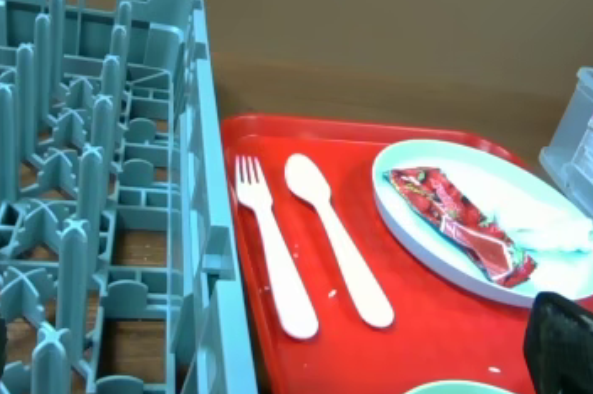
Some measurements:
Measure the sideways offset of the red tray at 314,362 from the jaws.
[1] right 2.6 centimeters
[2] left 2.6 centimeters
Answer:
[1] right 2.6 centimeters
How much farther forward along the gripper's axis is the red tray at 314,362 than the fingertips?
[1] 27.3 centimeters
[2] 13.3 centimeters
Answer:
[2] 13.3 centimeters
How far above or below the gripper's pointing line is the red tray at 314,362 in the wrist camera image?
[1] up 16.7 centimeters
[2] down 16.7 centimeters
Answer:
[2] down 16.7 centimeters
